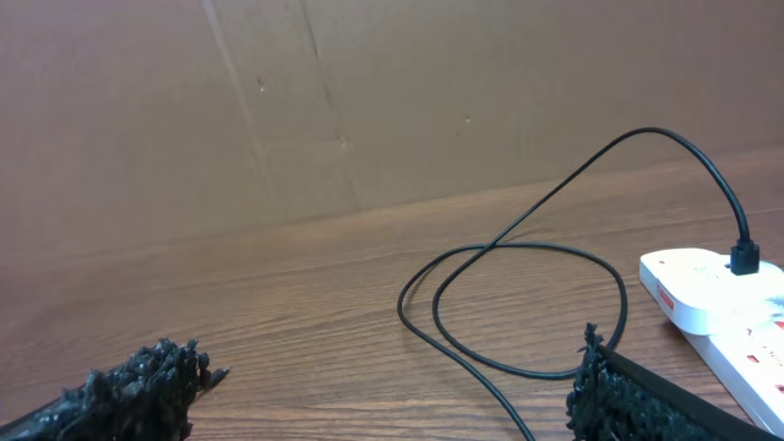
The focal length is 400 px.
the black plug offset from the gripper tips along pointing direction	15.2 cm
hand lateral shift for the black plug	23.0 cm to the right
